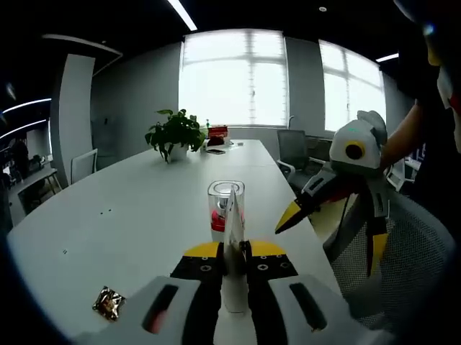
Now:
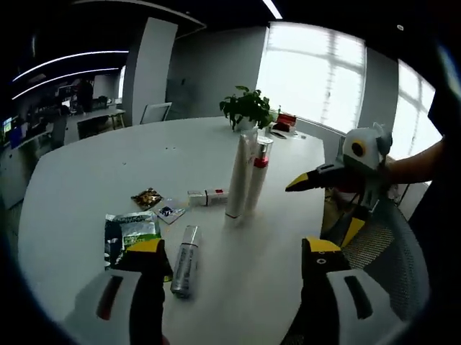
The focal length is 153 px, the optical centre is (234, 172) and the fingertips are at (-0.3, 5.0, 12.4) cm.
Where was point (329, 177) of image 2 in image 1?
[321, 194]
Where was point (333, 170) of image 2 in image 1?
[325, 185]
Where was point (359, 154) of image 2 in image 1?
[356, 156]
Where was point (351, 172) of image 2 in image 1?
[348, 178]
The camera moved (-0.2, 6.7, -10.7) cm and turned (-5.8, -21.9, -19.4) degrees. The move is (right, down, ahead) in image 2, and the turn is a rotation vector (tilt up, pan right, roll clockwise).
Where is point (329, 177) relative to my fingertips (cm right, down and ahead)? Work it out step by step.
Match in image 1: (321, 194)
Lens distortion: significant, but it mostly cancels in the depth
Corrected for the turn = (321, 194) rotated by (5.8, 21.9, 19.4) degrees = (405, 233)
Disparity in x = 405 - 329 = 76 px
Pixels from centre = 405 - 234 = 171 px
Depth = (focal length * move right - pixels from centre * move ahead) / disparity = (153 * (-0.2) - 171 * (-10.7)) / 76 = (-30.6 - (-1829.7)) / 76 = 1799.1 / 76 = 23.7 cm
Right of the camera: about 17.3 cm
Down from the camera: about 1.1 cm
Offset = (right, down, depth) - fingertips = (17.3, 1.1, 23.7) - (-0.3, 5.0, 12.4) = (17.6, -3.9, 11.3) cm
Between the fingers? no
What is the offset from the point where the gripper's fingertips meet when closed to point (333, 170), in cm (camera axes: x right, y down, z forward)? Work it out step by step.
Match in image 1: (325, 185)
Lens distortion: significant, but it mostly cancels in the depth
Corrected for the turn = (325, 185) rotated by (5.8, 21.9, 19.4) degrees = (417, 224)
Disparity in x = 417 - 333 = 84 px
Pixels from centre = 417 - 234 = 183 px
Depth = (focal length * move right - pixels from centre * move ahead) / disparity = (153 * (-0.2) - 183 * (-10.7)) / 84 = (-30.6 - (-1958.1)) / 84 = 1927.5 / 84 = 22.9 cm
Right of the camera: about 17.7 cm
Down from the camera: about -0.2 cm
Offset = (right, down, depth) - fingertips = (17.7, -0.2, 22.9) - (-0.3, 5.0, 12.4) = (18.0, -5.2, 10.5) cm
Between the fingers? no
